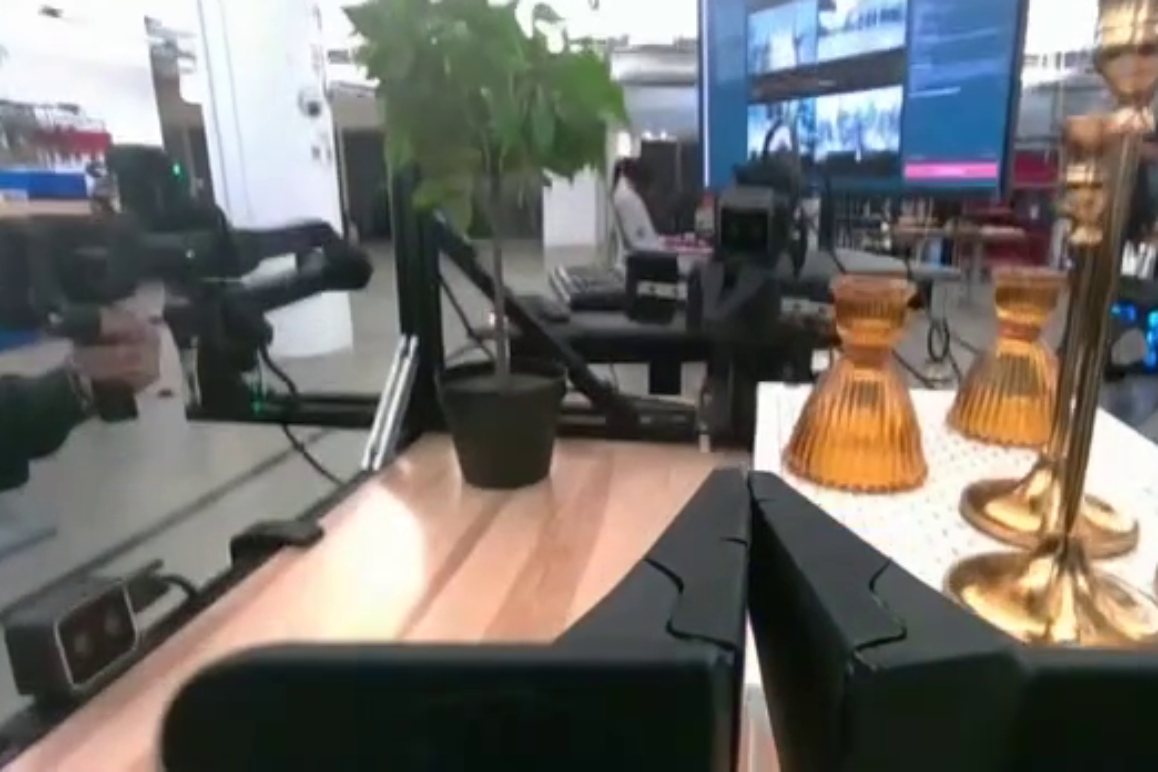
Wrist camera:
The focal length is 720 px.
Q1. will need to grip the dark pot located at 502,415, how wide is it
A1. around 9.3 cm

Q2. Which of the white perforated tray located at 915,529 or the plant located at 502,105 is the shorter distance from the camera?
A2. the white perforated tray

